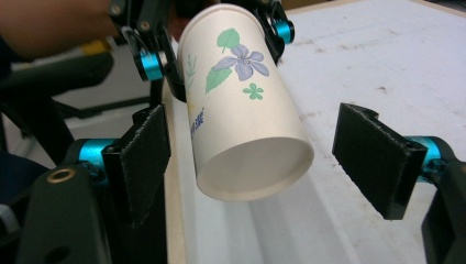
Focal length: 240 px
Give the true size of the paper cup along its longest axis.
0.099 m
What's the camera's distance to the paper cup?
0.090 m
need width of the paper cup
0.045 m
